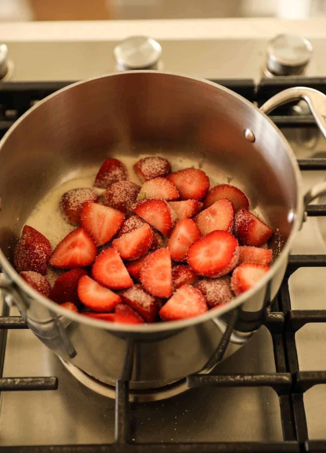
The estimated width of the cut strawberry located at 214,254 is 2.9 cm.
